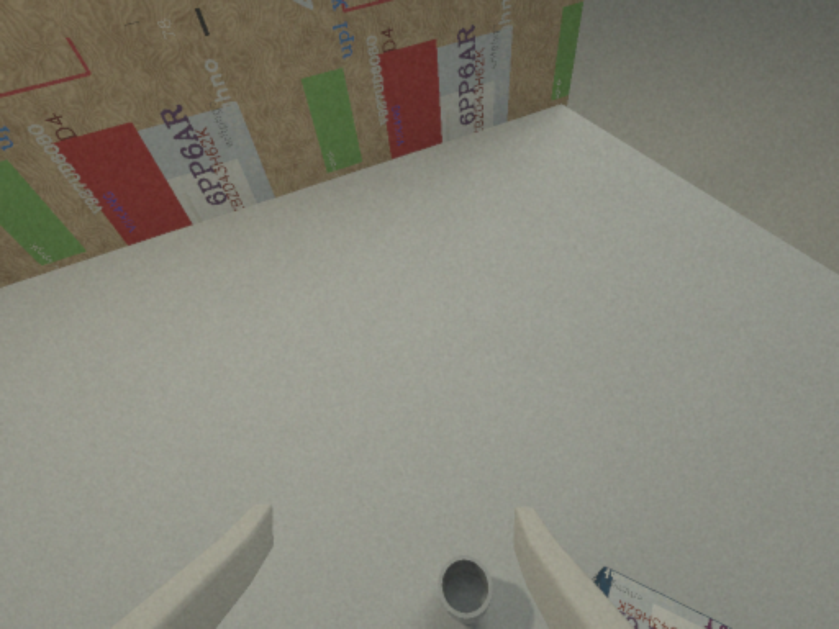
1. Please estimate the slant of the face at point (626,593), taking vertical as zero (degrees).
90°
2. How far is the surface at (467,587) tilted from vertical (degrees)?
90°
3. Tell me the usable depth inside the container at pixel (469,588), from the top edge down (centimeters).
4 centimeters
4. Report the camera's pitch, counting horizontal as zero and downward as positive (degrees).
49°
